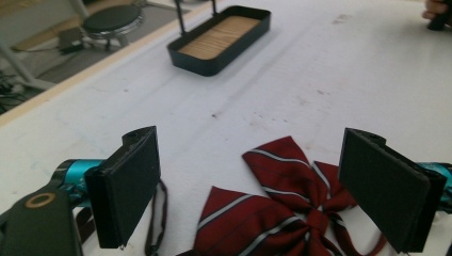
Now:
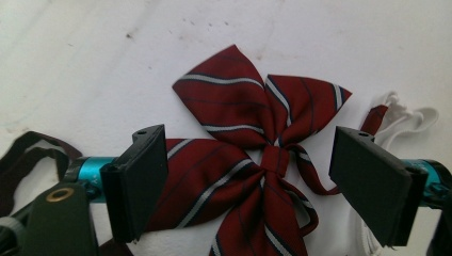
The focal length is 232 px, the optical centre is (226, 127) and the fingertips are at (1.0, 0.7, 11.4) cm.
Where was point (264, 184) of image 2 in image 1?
[309, 238]
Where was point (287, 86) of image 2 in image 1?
[328, 171]
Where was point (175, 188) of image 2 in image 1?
[236, 228]
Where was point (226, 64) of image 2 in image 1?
[283, 148]
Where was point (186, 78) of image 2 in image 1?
[253, 151]
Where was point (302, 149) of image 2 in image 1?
[339, 217]
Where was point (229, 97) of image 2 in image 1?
[284, 170]
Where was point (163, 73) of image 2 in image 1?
[236, 145]
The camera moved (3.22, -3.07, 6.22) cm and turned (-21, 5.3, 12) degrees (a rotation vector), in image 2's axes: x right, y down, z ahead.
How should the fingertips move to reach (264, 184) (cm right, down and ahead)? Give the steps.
In image 1: (309, 238)
Lens distortion: small
Corrected for the turn = (309, 238) rotated by (21, -5.3, -12) degrees = (290, 130)
Disparity in y = 130 - 184 = -54 px
Pixels from centre = 130 - 127 = 3 px
Depth = (focal length * move down - pixels from centre * move ahead) / disparity = (232 * (-3.07) - 3 * 6.22) / (-54) = (-712.24 - 18.66) / (-54) = -730.9 / (-54) = 13.5 cm
Right of the camera = (x - centre x) * depth / focal length = (264 - 226) * 13.5 / 232 = 2.2 cm
Down from the camera = (y - centre y) * depth / focal length = (184 - 127) * 13.5 / 232 = 3.3 cm
Offset = (right, down, depth) - fingertips = (2.2, 3.3, 13.5) - (1.0, 0.7, 11.4) = (1.2, 2.6, 2.1) cm
Would the fingertips close on that exact spot? no
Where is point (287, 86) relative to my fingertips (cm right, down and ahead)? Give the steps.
In image 1: (328, 171)
Lens distortion: small
Corrected for the turn = (328, 171) rotated by (21, -5.3, -12) degrees = (302, 66)
Disparity in y = 66 - 86 = -20 px
Pixels from centre = 66 - 127 = -61 px
Depth = (focal length * move down - pixels from centre * move ahead) / disparity = (232 * (-3.07) - (-61) * 6.22) / (-20) = (-712.24 - (-379.42)) / (-20) = -332.82 / (-20) = 16.6 cm
Right of the camera = (x - centre x) * depth / focal length = (287 - 226) * 16.6 / 232 = 4.4 cm
Down from the camera = (y - centre y) * depth / focal length = (86 - 127) * 16.6 / 232 = -2.9 cm
Offset = (right, down, depth) - fingertips = (4.4, -2.9, 16.6) - (1.0, 0.7, 11.4) = (3.4, -3.6, 5.2) cm
Would the fingertips close on that exact spot? no
